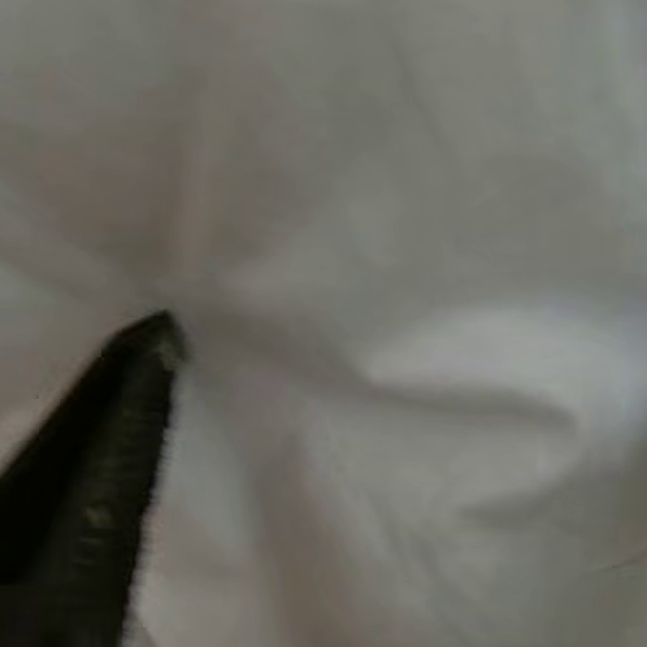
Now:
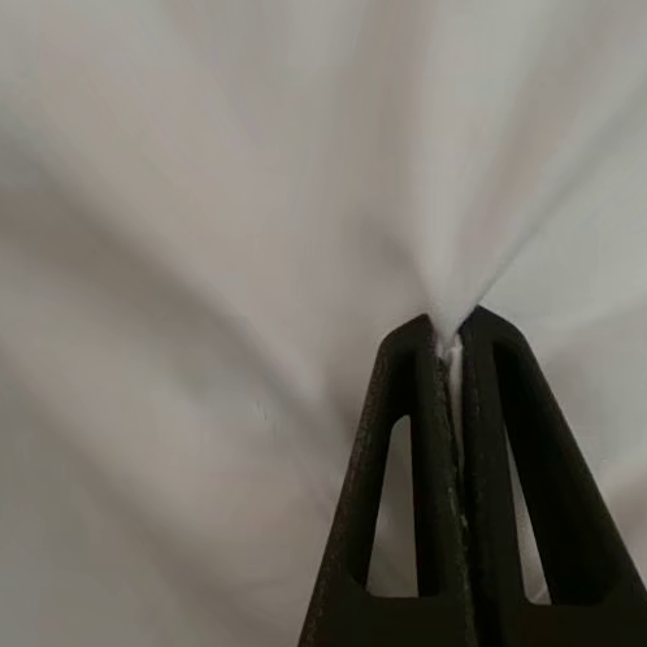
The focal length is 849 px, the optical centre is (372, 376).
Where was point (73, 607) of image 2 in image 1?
out of view
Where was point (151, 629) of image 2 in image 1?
out of view
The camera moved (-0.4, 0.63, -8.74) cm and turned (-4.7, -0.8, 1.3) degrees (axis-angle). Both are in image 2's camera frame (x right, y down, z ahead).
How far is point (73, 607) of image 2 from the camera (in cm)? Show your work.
Match in image 1: out of view, so can't triangulate
Depth by eye ≈ 21.4 cm
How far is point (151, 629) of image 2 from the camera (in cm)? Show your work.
Match in image 1: out of view, so can't triangulate
Depth by eye ≈ 21.1 cm
